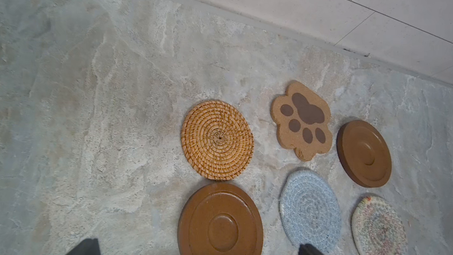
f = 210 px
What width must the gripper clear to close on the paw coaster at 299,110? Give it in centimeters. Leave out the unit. 11.9
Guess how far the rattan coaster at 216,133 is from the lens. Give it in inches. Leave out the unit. 11.9
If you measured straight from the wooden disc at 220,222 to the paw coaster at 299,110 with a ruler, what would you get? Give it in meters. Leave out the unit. 0.218
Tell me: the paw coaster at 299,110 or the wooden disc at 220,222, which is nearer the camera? wooden disc
